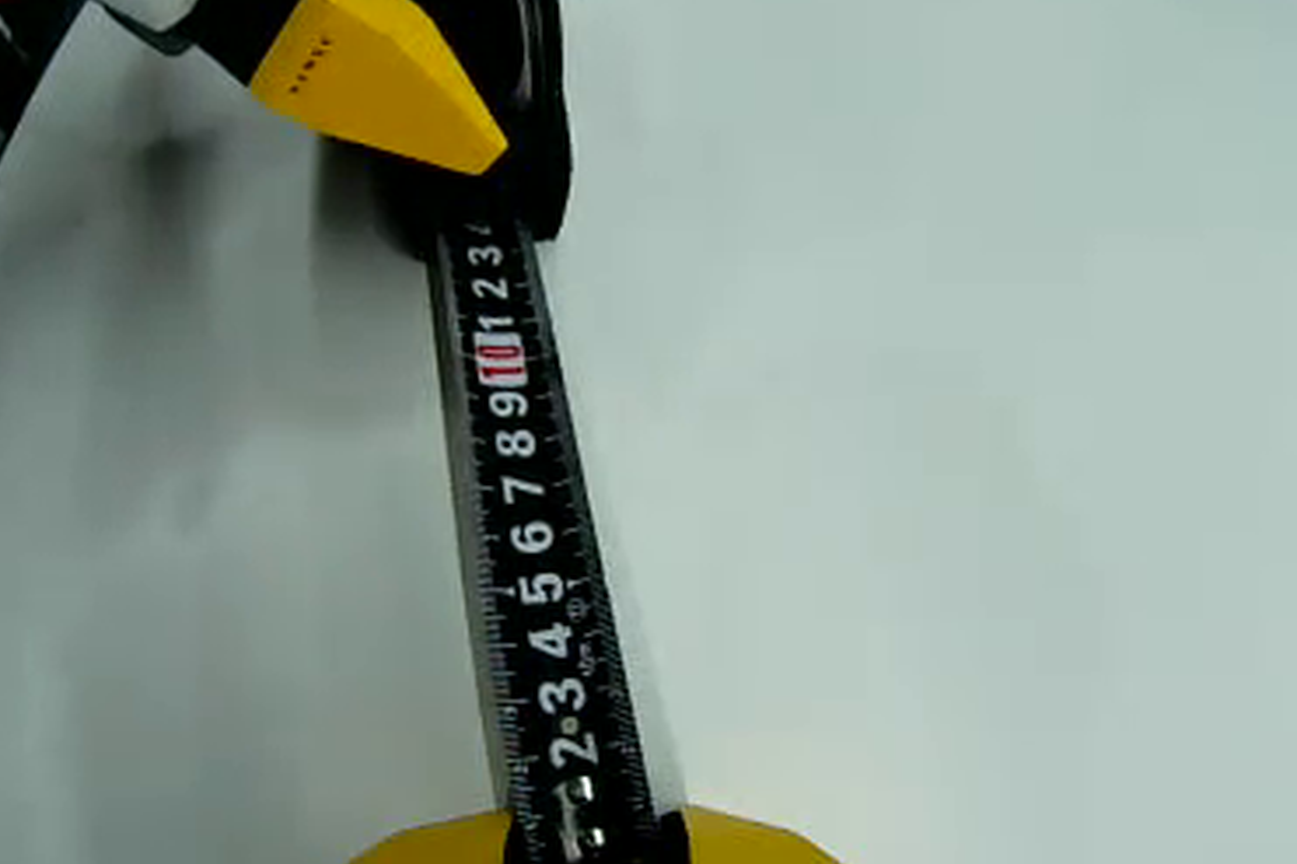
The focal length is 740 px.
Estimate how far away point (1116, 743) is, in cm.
13.1
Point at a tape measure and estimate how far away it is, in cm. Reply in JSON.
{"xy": [561, 711], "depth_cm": 11.5}
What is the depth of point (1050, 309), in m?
0.177
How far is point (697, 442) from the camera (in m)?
0.160
